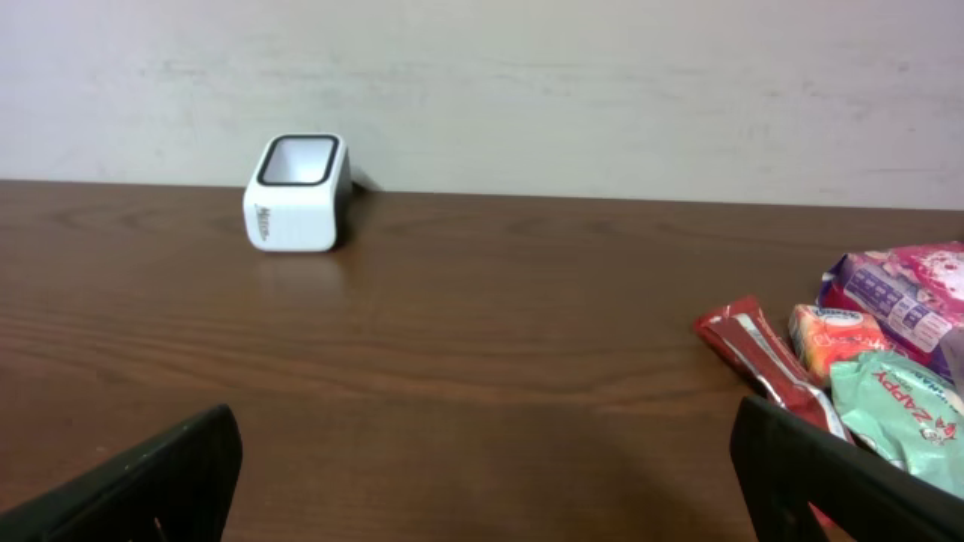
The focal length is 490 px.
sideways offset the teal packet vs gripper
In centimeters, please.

Maybe 22.9cm to the right.

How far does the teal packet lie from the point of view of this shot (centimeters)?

I'd say 26.4cm.

